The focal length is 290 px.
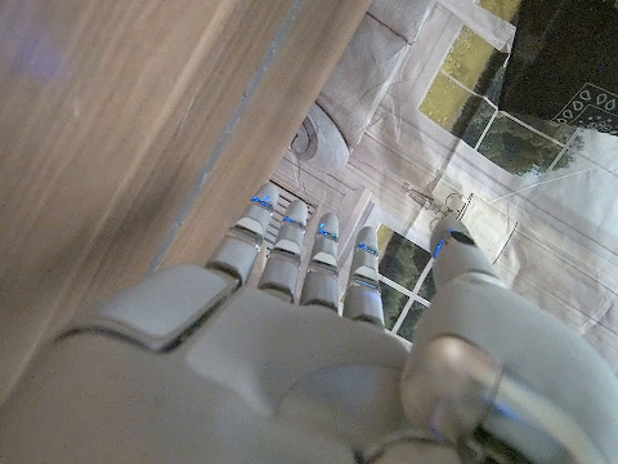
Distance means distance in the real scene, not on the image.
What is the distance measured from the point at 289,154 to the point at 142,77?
39.3cm

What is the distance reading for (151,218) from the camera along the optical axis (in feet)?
0.698

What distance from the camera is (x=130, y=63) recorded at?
129 millimetres

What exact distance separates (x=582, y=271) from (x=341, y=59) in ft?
1.836

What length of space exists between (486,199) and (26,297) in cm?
59.4

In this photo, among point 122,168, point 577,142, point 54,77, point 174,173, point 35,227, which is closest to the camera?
point 54,77

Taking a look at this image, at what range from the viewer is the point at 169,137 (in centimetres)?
18.1

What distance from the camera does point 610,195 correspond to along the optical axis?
45.0 centimetres

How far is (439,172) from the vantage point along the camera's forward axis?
506 millimetres

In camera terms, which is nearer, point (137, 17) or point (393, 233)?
point (137, 17)

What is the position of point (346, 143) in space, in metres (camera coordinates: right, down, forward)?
(0.072, -0.148, 0.523)

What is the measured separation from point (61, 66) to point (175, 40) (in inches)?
2.15

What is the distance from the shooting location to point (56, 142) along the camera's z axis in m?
0.119

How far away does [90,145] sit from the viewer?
0.439 feet

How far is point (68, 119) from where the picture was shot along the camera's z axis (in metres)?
0.118

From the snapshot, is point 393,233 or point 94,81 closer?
point 94,81

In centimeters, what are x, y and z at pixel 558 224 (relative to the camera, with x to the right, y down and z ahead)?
(45.6, -1.2, 48.2)

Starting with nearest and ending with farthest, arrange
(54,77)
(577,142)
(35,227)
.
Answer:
(54,77), (35,227), (577,142)

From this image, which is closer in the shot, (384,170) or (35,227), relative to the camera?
(35,227)

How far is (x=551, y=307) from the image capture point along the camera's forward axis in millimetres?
503

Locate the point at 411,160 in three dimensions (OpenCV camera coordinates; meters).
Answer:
(0.190, -0.121, 0.514)

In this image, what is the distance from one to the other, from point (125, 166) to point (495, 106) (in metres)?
0.568

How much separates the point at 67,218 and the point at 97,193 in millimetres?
16
